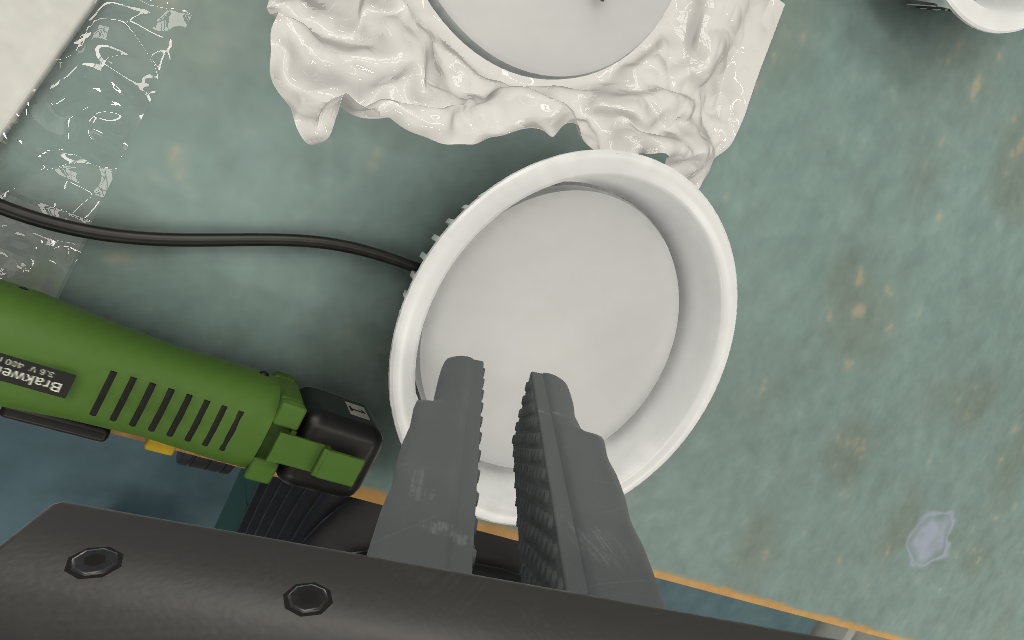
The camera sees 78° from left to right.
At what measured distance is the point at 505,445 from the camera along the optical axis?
0.284 m

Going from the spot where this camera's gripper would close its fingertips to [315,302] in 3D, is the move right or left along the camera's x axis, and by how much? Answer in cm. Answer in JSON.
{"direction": "left", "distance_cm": 7.7}

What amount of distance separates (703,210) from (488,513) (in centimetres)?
15.7

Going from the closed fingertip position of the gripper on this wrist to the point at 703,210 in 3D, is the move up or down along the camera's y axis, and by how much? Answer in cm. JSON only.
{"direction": "up", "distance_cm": 7.0}

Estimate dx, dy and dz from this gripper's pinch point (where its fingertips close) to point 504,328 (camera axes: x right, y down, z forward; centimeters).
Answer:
(0.1, -2.1, 7.9)

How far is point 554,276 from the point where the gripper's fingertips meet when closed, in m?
0.094

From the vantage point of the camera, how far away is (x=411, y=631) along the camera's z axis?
0.062 metres

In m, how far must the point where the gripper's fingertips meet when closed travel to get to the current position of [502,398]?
0.091

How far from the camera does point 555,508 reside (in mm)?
112

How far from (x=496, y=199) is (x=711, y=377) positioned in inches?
5.74

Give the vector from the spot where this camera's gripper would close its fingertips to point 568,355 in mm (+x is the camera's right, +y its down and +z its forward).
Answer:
(29, -8, 98)

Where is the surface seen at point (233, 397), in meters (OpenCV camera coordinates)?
(-0.100, 0.028, 0.226)

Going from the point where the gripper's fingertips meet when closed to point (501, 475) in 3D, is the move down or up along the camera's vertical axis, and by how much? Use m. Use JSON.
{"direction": "down", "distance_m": 0.047}

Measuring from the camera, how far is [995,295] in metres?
0.469

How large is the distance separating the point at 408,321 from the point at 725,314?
0.151 m

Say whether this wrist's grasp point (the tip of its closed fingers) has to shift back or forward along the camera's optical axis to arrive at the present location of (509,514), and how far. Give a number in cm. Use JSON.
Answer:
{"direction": "forward", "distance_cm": 8.9}

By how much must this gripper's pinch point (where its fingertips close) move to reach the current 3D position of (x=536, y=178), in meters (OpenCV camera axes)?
(0.013, -0.075, 0.041)

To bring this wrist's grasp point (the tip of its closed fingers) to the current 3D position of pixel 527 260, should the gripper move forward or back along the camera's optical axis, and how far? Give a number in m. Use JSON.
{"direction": "forward", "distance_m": 0.073}

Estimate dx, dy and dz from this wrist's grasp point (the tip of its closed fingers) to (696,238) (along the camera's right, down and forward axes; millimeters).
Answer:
(85, -60, 92)

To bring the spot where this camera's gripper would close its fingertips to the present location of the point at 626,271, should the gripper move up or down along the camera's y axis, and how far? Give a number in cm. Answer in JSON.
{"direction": "up", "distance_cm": 4.6}
